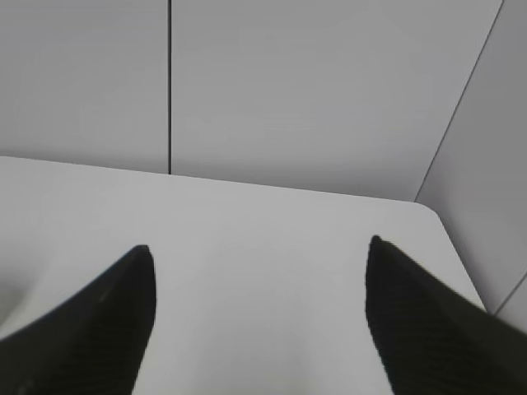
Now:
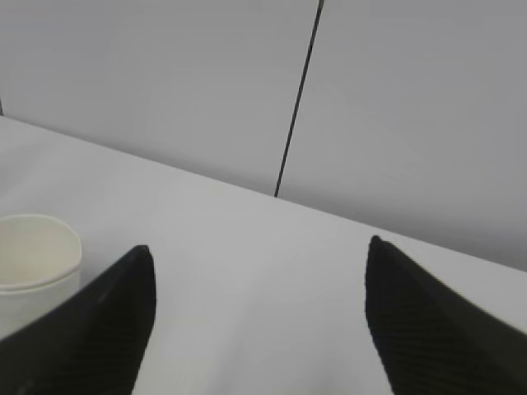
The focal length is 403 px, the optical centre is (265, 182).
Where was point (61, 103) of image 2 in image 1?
out of view
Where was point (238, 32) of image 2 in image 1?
[95, 22]
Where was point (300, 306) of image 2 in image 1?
[198, 265]
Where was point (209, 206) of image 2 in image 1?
[102, 193]
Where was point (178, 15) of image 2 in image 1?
[29, 11]
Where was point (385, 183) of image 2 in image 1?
[263, 144]
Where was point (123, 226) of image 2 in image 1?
[16, 229]
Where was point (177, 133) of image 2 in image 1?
[56, 127]
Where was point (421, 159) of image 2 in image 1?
[288, 119]
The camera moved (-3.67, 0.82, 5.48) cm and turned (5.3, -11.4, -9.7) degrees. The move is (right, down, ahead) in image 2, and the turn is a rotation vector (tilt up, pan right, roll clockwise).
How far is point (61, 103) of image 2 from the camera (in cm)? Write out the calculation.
Same point in image 1: out of view, so can't triangulate
Estimated depth ≈ 54.9 cm
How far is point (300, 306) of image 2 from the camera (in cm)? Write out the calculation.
Same point in image 1: (198, 265)
Lens distortion: small
With the camera's turn undone = (198, 265) rotated by (-5.3, 11.4, 9.7) degrees = (262, 297)
Parallax in x = 262 - 300 = -38 px
Pixels from centre = 262 - 265 = -3 px
Depth = (focal length × move right - pixels from centre × move ahead) / parallax = (403 × (-3.67) - (-3) × 5.48) / (-38) = (-1479.01 - (-16.44)) / (-38) = -1462.57 / (-38) = 38.5 cm
